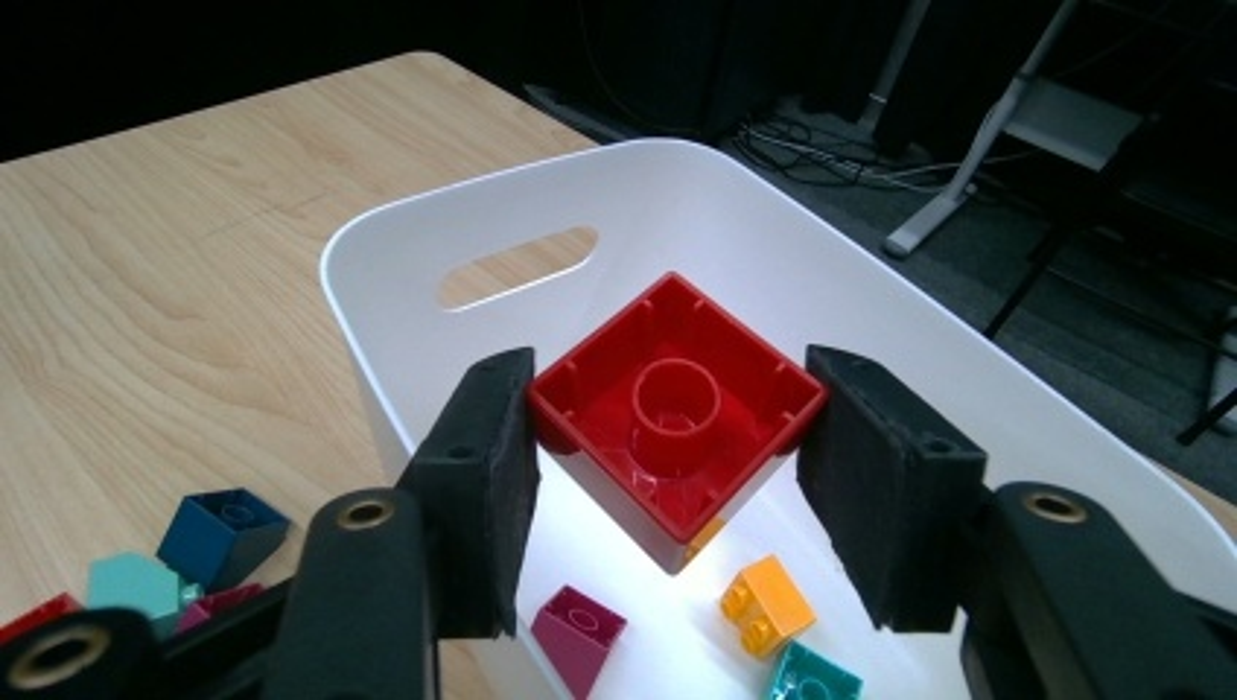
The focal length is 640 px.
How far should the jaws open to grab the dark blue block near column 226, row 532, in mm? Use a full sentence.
The estimated width of the dark blue block near column 226, row 532 is 38 millimetres.
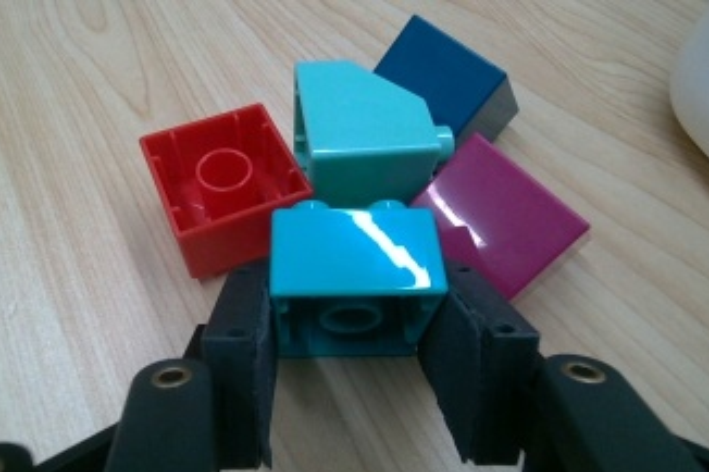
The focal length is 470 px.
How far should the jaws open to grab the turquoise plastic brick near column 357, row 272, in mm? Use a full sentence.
The estimated width of the turquoise plastic brick near column 357, row 272 is 27 millimetres.
